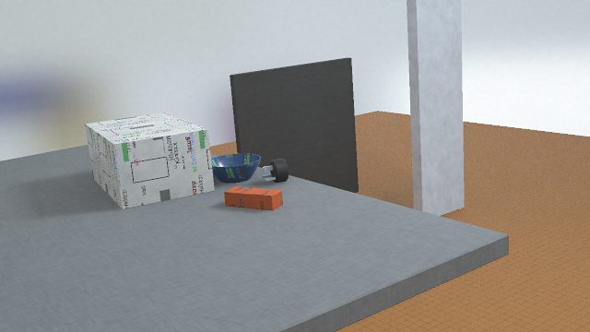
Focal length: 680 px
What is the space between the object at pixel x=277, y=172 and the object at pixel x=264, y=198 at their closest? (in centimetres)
9.1

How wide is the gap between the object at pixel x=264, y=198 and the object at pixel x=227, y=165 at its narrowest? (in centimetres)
9.5

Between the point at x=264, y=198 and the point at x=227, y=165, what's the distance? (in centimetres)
26.3

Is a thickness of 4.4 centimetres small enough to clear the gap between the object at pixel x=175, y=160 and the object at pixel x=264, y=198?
Yes

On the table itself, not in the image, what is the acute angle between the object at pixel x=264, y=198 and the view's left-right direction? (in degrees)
29

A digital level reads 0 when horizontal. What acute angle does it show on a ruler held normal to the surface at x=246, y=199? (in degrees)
0

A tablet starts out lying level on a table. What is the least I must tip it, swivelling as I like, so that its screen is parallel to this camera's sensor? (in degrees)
76

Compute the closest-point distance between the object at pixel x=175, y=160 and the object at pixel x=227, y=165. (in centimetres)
1.0

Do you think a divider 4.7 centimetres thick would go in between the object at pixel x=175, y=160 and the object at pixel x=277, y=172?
Yes

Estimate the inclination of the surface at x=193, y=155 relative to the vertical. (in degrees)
0

